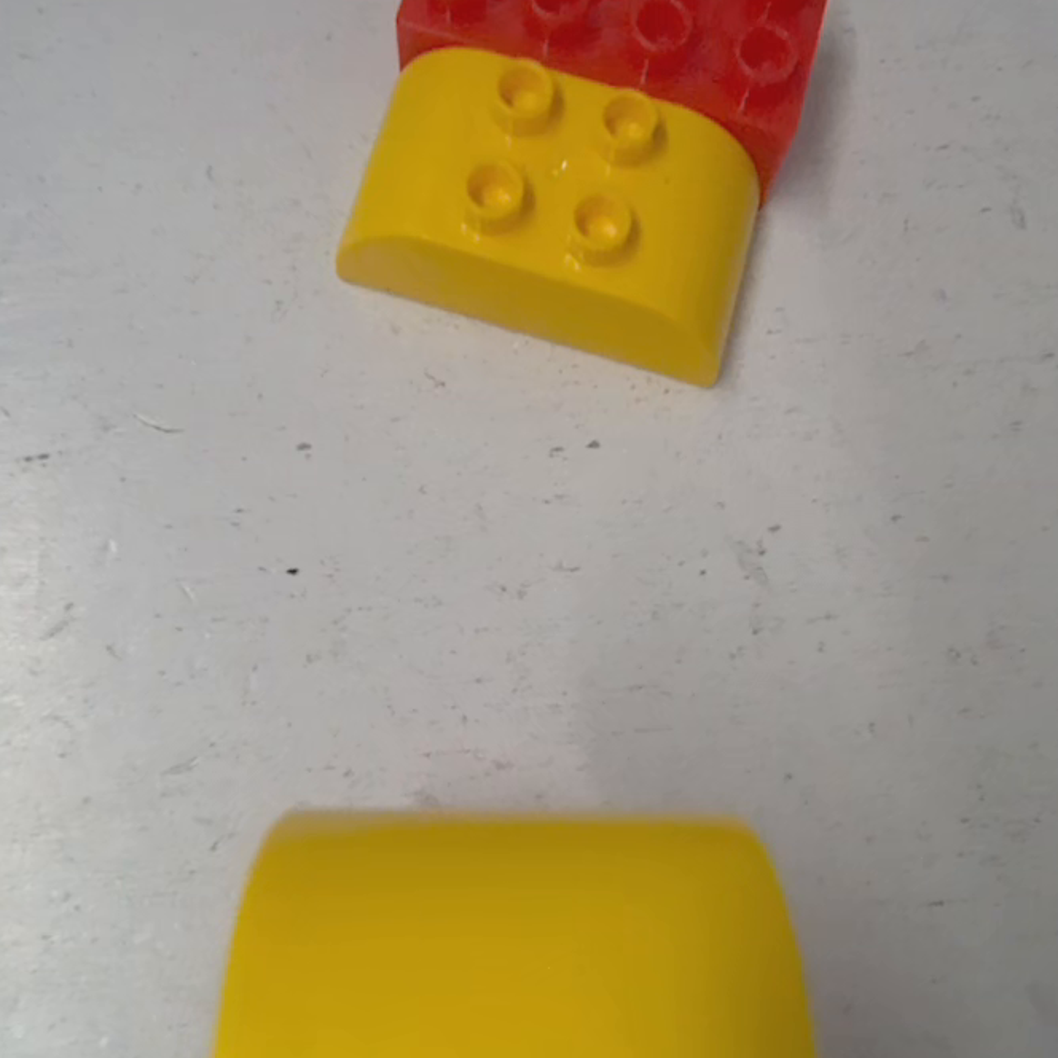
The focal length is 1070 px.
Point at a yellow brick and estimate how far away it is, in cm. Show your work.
Position in the image: (553, 201)
Edge pixels: (373, 151), (744, 261)
Apparent size = sqrt((744 - 373)^2 + (261 - 151)^2) = 387 px
Physical size: about 5.9 cm
Depth = focal length * physical size / apparent size = 1070 * 5.9 / 387 = 16.3 cm
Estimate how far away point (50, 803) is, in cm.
15.3
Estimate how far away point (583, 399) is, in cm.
17.0
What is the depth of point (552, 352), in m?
0.17
